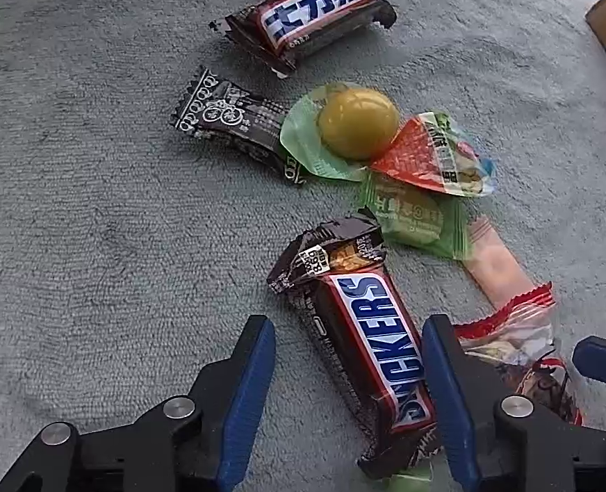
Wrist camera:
Give me the range from the camera to the point at (477,181). Reply in plain English. From the look of it, the point at (477,181) is 14.4 cm from the camera.
Quick check: how far is the point at (221,212) from the point at (477,181)? Reply in plain English. distance from the point at (221,212) to the point at (477,181) is roughly 9.0 cm
Work out how far the point at (553,82) is from the camera's viewpoint. Reply in plain English. Along the camera's viewing axis, the point at (553,82) is 20.9 cm out.
Please report the distance between the lens and the point at (62,174). Reply in plain English. In this image, the depth of the point at (62,174) is roughly 12.8 cm.
Camera-wise, the point at (151,222) or the point at (374,14), which is closer? Reply in plain English. The nearer to the camera, of the point at (151,222) and the point at (374,14), is the point at (151,222).
Distance from camera to the point at (279,19): does it exceed 20 cm? Reply YES or NO. NO
